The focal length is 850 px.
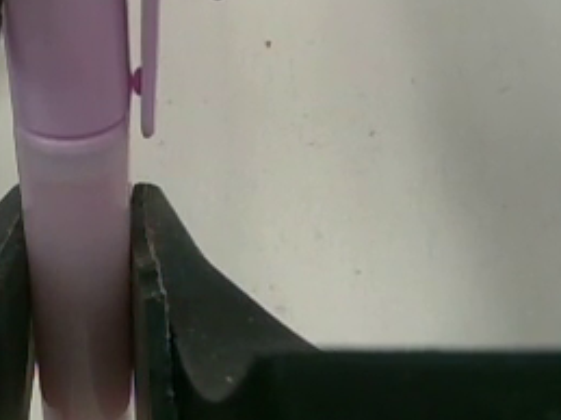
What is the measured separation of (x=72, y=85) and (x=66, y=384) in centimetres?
5.1

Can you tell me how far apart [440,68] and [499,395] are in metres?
0.533

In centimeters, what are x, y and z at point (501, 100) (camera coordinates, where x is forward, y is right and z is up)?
(53.1, 12.9, 6.6)

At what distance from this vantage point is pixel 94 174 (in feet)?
0.343

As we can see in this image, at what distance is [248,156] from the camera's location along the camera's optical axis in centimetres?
53.2

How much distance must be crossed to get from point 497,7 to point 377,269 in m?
0.210

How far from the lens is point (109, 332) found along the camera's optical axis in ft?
0.399

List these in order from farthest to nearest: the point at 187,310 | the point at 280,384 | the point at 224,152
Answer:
the point at 224,152 > the point at 187,310 > the point at 280,384

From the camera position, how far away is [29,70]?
94 millimetres

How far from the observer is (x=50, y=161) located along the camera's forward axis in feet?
0.333

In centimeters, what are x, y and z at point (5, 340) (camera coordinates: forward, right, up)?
(8.5, -2.8, -1.3)

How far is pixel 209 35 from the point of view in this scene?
0.599 m

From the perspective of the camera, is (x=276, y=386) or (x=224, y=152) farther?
(x=224, y=152)

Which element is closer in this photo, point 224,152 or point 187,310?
point 187,310

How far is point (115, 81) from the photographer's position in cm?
9.9

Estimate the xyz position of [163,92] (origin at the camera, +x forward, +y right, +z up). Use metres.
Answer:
(0.573, -0.080, 0.080)

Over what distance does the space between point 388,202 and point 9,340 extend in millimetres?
422

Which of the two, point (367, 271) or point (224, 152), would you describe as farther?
point (224, 152)

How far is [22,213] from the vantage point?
11.7cm

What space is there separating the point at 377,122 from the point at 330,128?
29mm

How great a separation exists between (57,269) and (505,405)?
3.35 inches

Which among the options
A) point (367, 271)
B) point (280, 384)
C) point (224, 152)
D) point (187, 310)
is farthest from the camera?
point (224, 152)

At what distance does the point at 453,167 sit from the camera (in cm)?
50.8
